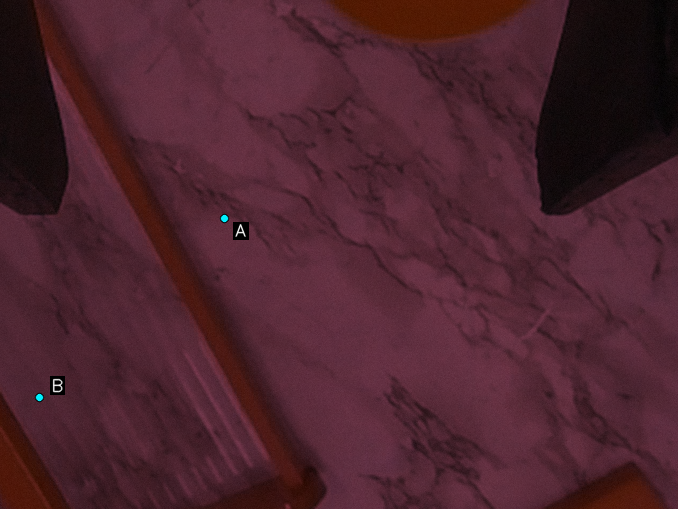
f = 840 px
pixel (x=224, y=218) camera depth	422 millimetres.
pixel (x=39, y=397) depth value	453 millimetres.
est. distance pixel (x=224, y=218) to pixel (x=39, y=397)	150 millimetres.
